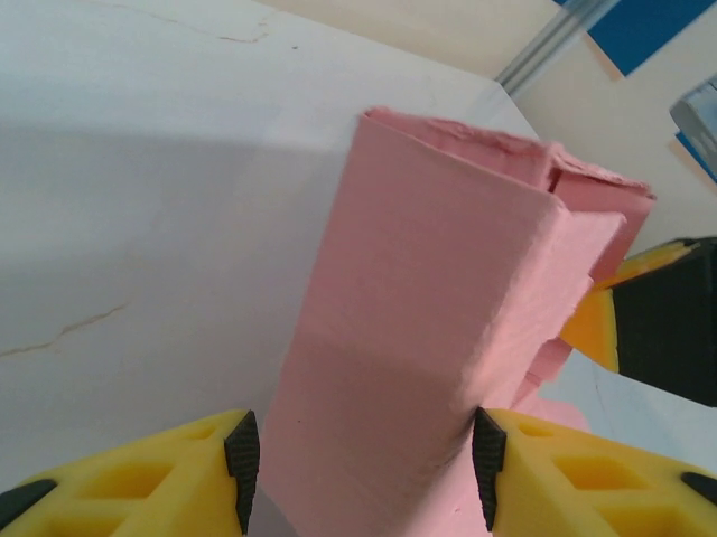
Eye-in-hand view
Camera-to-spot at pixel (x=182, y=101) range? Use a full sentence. From where the picture was taken, the spot at pixel (x=182, y=101) is about 10.9 inches away.
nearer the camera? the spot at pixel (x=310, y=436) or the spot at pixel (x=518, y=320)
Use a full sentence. Between the spot at pixel (x=310, y=436) and the spot at pixel (x=518, y=320), the one closer to the camera is the spot at pixel (x=518, y=320).
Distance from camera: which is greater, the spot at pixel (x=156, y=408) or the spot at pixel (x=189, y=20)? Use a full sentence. Of the spot at pixel (x=156, y=408) and the spot at pixel (x=189, y=20), the one sitting further away is the spot at pixel (x=189, y=20).
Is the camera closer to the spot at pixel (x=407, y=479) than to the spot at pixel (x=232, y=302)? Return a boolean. true
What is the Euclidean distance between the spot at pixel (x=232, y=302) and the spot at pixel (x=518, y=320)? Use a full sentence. As the crow flies, the spot at pixel (x=232, y=302) to the spot at pixel (x=518, y=320) is 6.5 inches.
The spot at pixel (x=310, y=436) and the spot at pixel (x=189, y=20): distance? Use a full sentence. The straight-line distance between the spot at pixel (x=310, y=436) and the spot at pixel (x=189, y=20) is 13.1 inches.
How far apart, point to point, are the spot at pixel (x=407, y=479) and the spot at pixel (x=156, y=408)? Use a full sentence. The direct distance between the spot at pixel (x=407, y=479) and the spot at pixel (x=156, y=408) works out to 4.8 inches.
